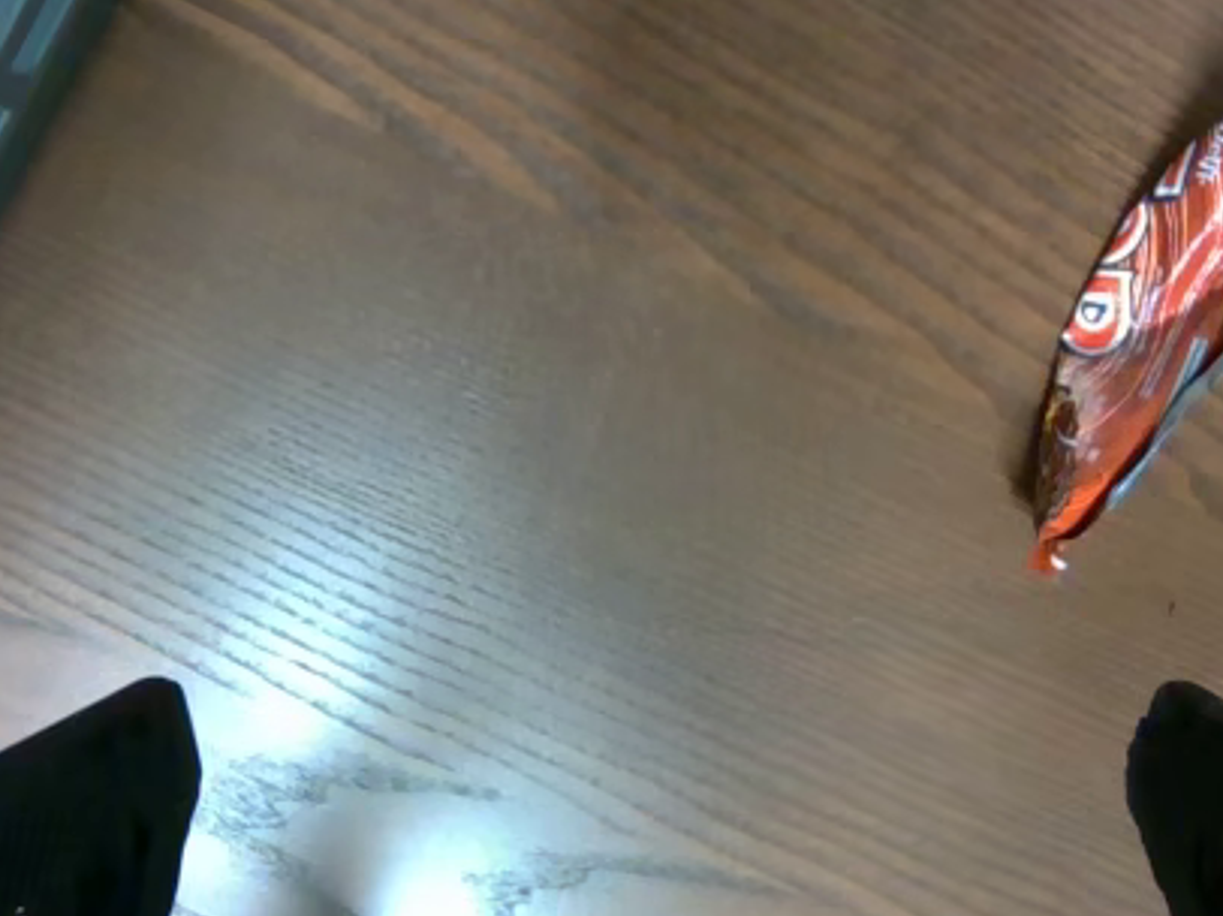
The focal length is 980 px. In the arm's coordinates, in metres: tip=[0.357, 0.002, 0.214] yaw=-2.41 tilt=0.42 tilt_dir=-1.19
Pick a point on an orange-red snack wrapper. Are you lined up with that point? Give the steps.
Orange-red snack wrapper: pixel (1191, 281)
Going straight down, the gripper lands at: (552, 450)
Offset right in the image ≈ 0.204 m
Offset up in the image ≈ 0.056 m
Image right, in the arm's axes = (cos(yaw), sin(yaw)) = (cos(-2.41), sin(-2.41)) = (-0.744, -0.668)
Image up, in the arm's axes = (-sin(yaw), cos(yaw)) = (0.668, -0.744)
Move = offset right × image right + offset up × image up = 0.204 × (-0.744, -0.668) + 0.056 × (0.668, -0.744) = (-0.114, -0.178) m
Target = tip + move = (0.357, 0.002) + (-0.114, -0.178) = (0.243, -0.176) m
Length of the move = √((-0.114)² + (-0.178)²) = 0.211 m
Lined up (within 0.02 m)? 0.211 ≥ 0.02, so no
